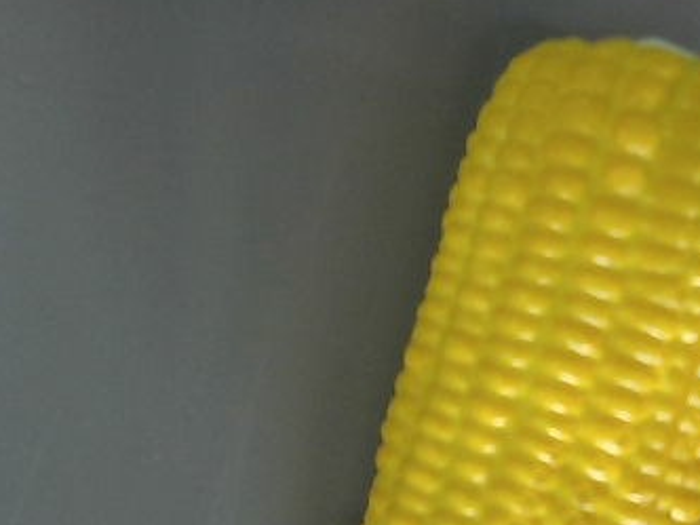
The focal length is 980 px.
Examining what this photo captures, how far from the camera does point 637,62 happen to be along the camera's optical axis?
0.14 metres

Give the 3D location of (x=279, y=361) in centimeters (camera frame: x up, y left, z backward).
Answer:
(-1.8, 1.3, -17.6)

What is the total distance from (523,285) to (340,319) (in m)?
0.05

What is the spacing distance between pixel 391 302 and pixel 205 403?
38 mm

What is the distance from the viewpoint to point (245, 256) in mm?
176

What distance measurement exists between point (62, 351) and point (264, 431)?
1.55 inches

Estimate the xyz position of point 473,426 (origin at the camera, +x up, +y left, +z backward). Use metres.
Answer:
(-0.023, -0.017, -0.136)

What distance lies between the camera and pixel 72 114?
0.18 metres

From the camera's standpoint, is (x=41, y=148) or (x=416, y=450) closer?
(x=416, y=450)

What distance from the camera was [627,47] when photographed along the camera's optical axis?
0.14 metres

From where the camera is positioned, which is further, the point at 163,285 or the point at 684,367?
the point at 163,285

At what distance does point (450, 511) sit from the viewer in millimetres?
136

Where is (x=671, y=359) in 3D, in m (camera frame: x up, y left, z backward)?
(-0.013, -0.043, -0.130)

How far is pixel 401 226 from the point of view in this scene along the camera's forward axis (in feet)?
0.58

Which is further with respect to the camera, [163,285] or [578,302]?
[163,285]

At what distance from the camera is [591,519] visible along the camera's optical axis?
0.13 m

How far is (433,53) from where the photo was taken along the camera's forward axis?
0.576 ft

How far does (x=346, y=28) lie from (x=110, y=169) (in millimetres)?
50

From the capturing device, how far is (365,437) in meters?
0.17

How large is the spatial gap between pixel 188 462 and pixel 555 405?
0.07 m

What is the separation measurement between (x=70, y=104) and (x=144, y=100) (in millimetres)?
13
